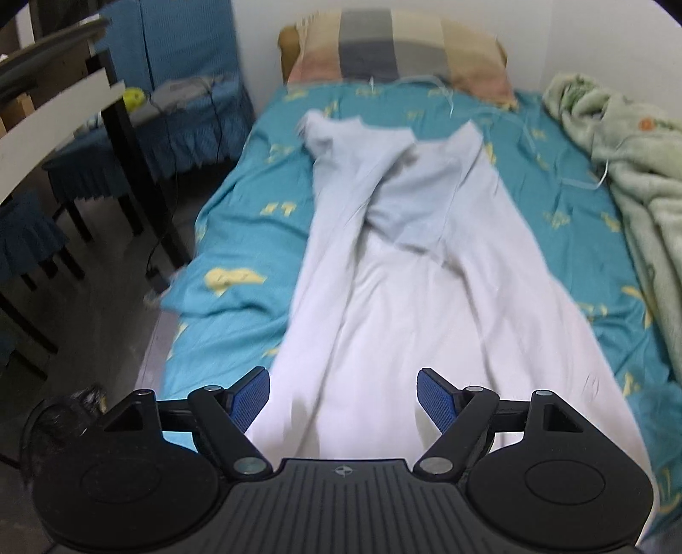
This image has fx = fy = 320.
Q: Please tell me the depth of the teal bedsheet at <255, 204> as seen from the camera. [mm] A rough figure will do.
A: Approx. 407 millimetres
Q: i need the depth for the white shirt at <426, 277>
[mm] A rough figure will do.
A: Approx. 314 millimetres
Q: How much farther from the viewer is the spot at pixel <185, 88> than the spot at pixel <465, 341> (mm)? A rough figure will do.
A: Approx. 501 millimetres
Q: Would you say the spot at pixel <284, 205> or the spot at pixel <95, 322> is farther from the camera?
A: The spot at pixel <95, 322>
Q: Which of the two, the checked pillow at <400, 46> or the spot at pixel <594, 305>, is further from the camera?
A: The checked pillow at <400, 46>
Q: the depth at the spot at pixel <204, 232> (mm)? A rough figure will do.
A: Approx. 425 millimetres
